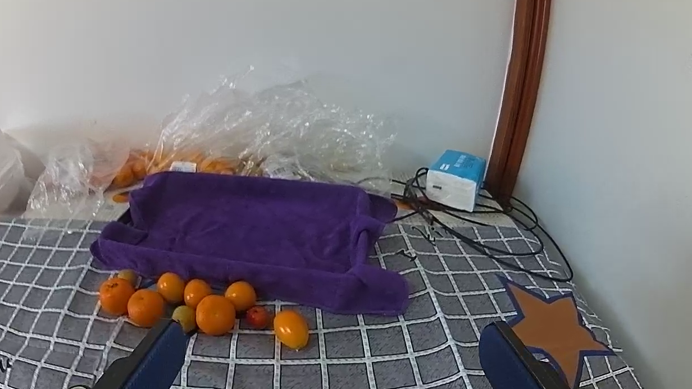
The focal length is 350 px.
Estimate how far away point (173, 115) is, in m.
0.561
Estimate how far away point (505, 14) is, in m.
0.548
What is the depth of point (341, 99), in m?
0.623
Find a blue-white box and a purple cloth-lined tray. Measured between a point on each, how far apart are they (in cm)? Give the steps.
Blue-white box: at (456, 179), depth ≈ 54.4 cm
Purple cloth-lined tray: at (253, 228), depth ≈ 46.4 cm
Offset in the image plane ≈ 32.2 cm
Depth offset = 54.4 - 46.4 = 8.0 cm
Straight-line distance = sqrt(offset in the image plane^2 + depth offset^2) = sqrt(32.2^2 + 8.0^2) = 33.2 cm
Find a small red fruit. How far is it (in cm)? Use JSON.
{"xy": [259, 316], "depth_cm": 32.5}
